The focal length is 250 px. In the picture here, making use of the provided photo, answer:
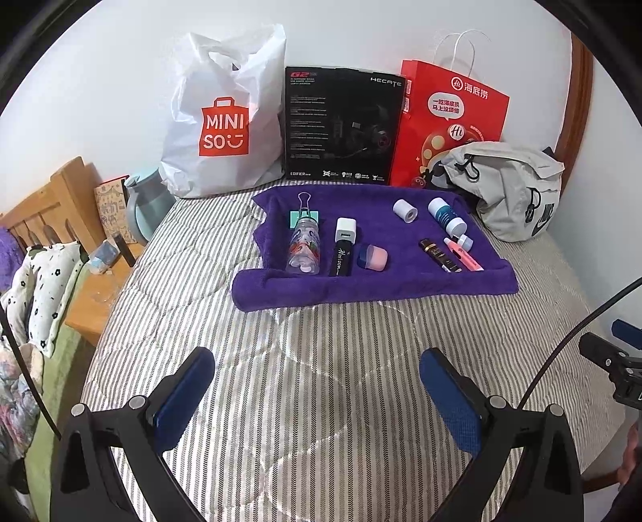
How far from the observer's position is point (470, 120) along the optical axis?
0.33 metres

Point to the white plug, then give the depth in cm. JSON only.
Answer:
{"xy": [346, 231], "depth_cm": 32.5}

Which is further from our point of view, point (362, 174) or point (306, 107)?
point (362, 174)

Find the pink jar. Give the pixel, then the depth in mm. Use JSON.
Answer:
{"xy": [372, 257], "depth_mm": 303}

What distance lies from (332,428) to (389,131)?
46.9 centimetres

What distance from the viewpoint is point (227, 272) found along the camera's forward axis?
31.1 centimetres

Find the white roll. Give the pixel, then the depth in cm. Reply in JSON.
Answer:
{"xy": [405, 210], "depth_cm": 36.9}

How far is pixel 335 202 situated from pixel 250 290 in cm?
22.9

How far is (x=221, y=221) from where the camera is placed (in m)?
0.39

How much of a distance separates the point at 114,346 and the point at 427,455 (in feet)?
1.21

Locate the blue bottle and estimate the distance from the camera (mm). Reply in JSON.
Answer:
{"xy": [445, 217], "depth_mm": 358}

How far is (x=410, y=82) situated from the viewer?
0.30 m

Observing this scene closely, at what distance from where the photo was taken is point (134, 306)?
10.48 inches

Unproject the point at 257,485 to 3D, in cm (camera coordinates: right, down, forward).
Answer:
(-5.1, 17.7, 15.1)

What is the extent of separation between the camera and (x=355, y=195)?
1.308 ft

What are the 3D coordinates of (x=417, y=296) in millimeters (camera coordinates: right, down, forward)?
(123, 23, 286)

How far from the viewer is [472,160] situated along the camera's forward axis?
13.15 inches

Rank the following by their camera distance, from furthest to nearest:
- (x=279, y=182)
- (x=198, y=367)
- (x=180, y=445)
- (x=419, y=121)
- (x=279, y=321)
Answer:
(x=279, y=182) → (x=419, y=121) → (x=279, y=321) → (x=180, y=445) → (x=198, y=367)

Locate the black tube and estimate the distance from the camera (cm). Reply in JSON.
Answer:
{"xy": [341, 257], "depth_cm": 31.0}

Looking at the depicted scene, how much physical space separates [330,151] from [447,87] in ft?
0.86

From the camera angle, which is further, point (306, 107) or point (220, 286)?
point (306, 107)

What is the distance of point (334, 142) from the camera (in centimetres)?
41.2

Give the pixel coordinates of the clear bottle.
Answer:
(303, 249)
